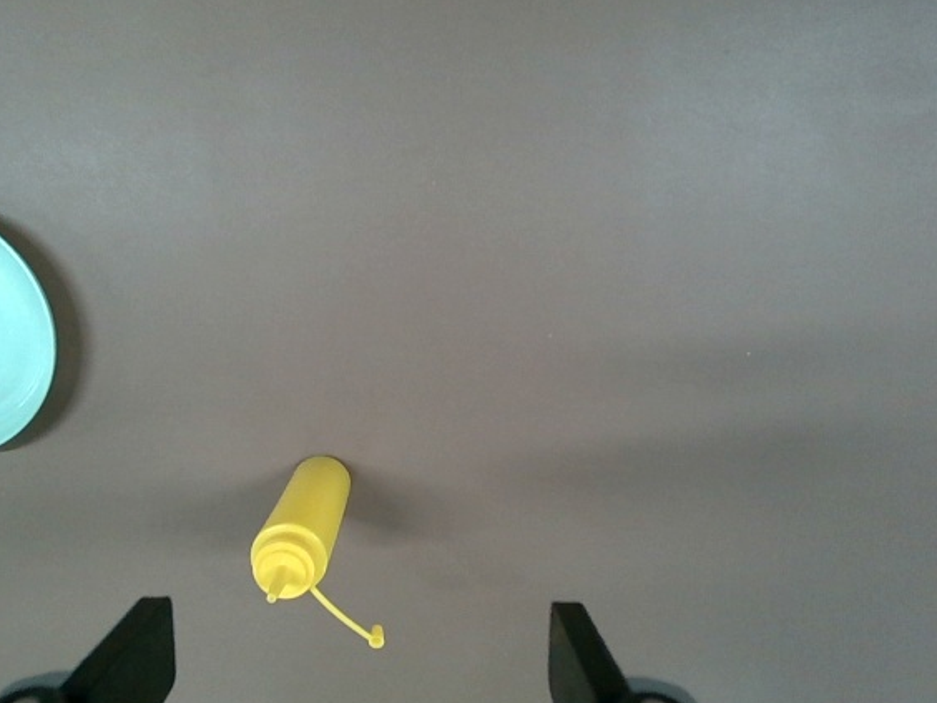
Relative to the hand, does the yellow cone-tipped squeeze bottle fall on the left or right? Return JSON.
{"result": "left"}
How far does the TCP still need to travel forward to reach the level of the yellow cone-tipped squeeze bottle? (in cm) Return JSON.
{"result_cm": 21.4}
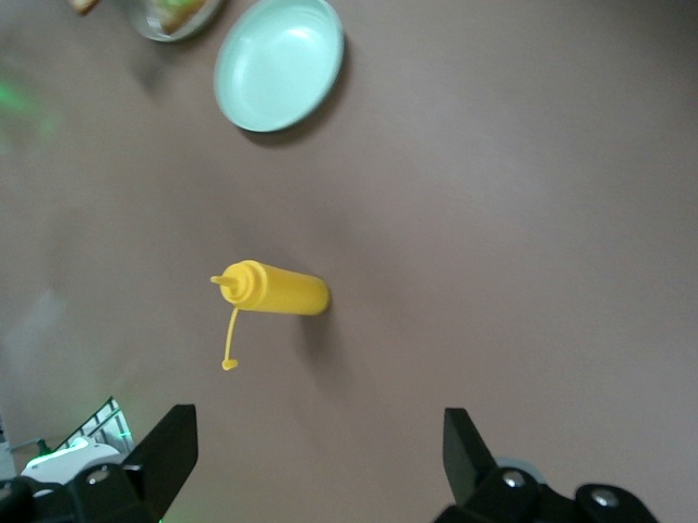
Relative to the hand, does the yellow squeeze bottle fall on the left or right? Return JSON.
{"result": "left"}
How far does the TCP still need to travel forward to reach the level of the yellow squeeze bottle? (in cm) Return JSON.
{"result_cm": 22.1}
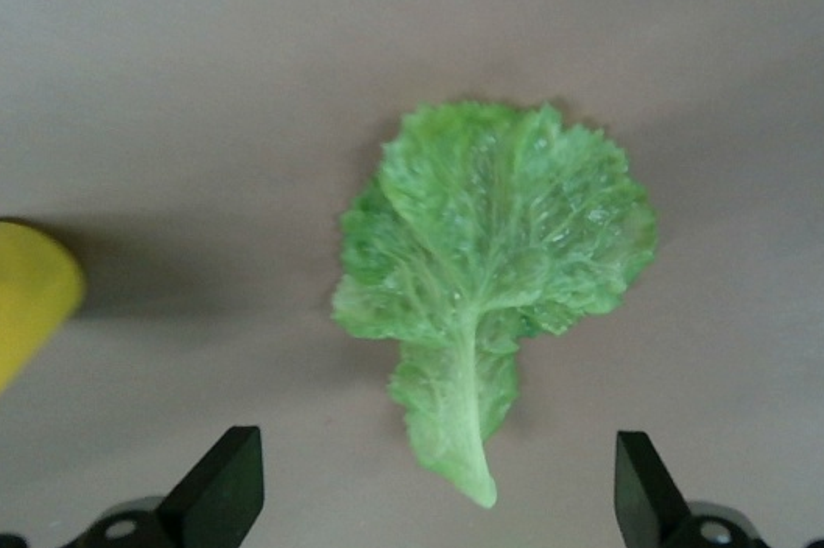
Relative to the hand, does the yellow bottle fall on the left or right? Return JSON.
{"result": "left"}
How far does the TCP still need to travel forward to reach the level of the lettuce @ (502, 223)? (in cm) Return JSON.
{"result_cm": 5.8}
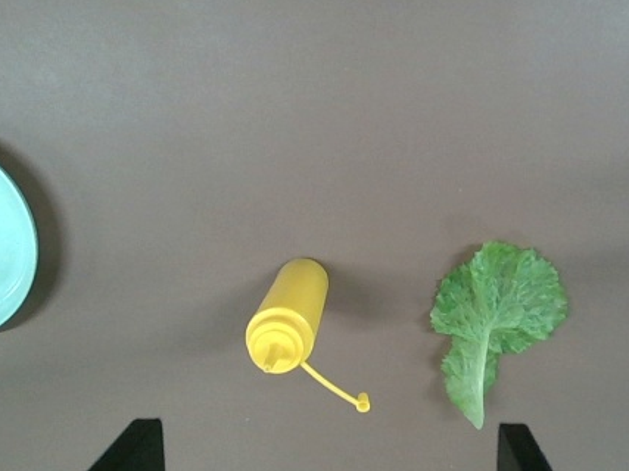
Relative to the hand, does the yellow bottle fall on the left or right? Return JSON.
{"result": "left"}
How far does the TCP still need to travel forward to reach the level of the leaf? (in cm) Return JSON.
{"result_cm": 34.6}
